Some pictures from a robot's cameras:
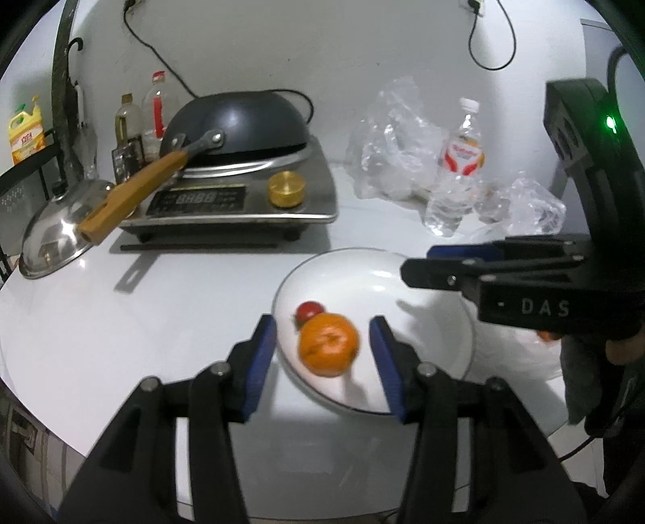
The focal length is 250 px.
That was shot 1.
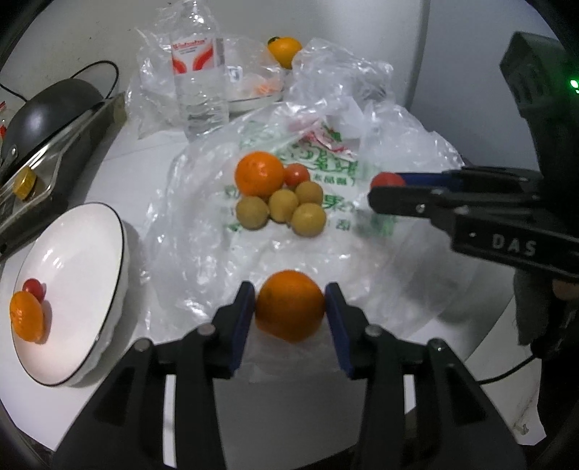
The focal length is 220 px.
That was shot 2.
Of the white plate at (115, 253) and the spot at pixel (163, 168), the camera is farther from the spot at pixel (163, 168).
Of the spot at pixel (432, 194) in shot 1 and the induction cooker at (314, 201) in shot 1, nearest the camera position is the induction cooker at (314, 201) in shot 1.
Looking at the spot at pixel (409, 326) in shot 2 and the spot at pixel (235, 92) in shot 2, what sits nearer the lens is the spot at pixel (409, 326) in shot 2.
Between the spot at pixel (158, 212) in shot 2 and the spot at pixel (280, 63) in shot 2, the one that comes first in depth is the spot at pixel (158, 212) in shot 2.
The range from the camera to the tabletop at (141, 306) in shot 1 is 21 cm.
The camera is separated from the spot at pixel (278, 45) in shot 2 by 38 cm.
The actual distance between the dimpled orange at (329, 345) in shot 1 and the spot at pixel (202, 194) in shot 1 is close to 22 cm.
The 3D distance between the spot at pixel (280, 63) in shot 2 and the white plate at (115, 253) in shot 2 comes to 51 cm.
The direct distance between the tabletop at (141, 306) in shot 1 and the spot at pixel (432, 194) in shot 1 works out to 43 cm.
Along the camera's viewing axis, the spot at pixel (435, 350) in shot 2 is 6 cm out.
